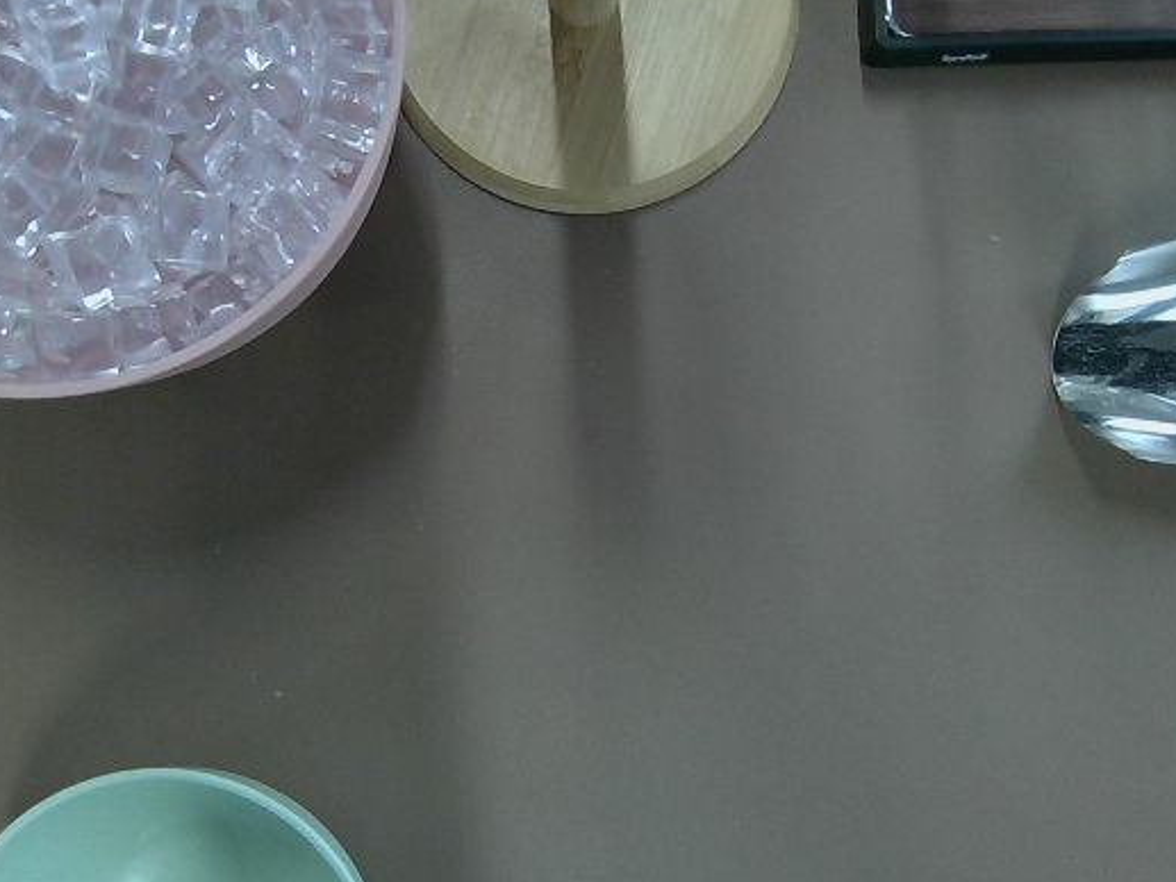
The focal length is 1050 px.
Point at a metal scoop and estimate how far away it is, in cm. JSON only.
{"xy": [1161, 344], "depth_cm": 35.4}
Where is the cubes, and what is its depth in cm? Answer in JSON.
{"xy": [80, 112], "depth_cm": 33.1}
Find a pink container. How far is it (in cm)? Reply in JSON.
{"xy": [103, 376], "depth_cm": 28.0}
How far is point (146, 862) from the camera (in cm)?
36.1
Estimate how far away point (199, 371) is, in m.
0.37
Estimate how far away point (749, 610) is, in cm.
36.6
